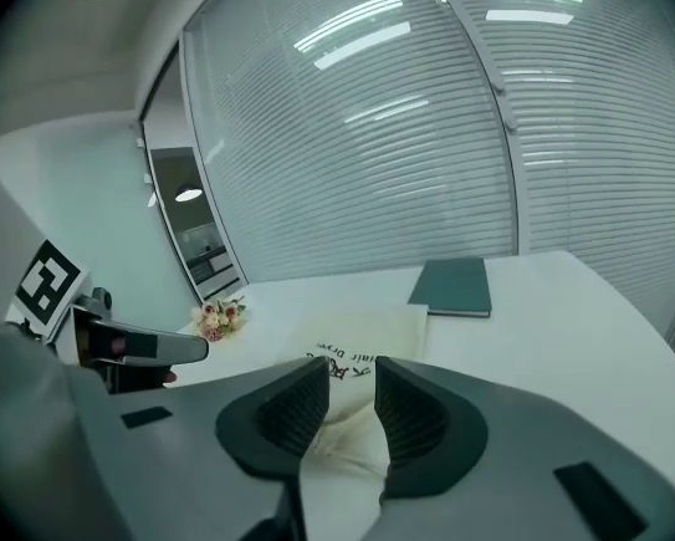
**Check if pixel 264,132 is closer to camera than pixel 400,299.**
no

**Quick one: pixel 497,300 or pixel 330,266, which is farther out from the camera? Reply in plain English.**
I think pixel 330,266.

**distance camera pixel 206,142
Report lengths in cm. Reply in plain English.**
Approximately 66.8 cm.

